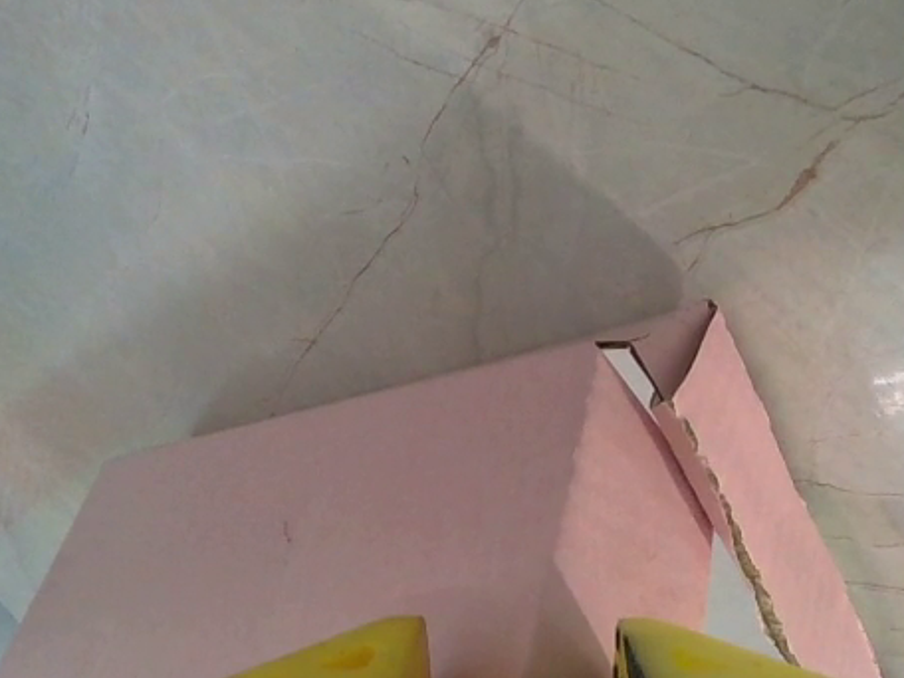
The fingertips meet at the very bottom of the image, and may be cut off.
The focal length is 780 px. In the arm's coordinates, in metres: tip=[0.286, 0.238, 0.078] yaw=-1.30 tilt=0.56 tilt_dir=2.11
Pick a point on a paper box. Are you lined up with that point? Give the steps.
Paper box: pixel (520, 504)
Going straight down, the gripper lands at: (520, 657)
Error right in the image ≈ -0.013 m
Error up in the image ≈ 0.002 m
Image right, in the arm's axes = (cos(yaw), sin(yaw)) = (cos(-1.30), sin(-1.30)) = (0.267, -0.964)
Image up, in the arm's axes = (-sin(yaw), cos(yaw)) = (0.964, 0.267)
Move = error right · image right + error up · image up = -0.013 · (0.267, -0.964) + 0.002 · (0.964, 0.267) = (-0.002, 0.013) m
New position = tip + move = (0.286, 0.238) + (-0.002, 0.013) = (0.284, 0.251) m
Length of the move = √((-0.002)² + 0.013²) = 0.013 m
Lined up (within 0.02 m)? 0.013 < 0.02, so yes
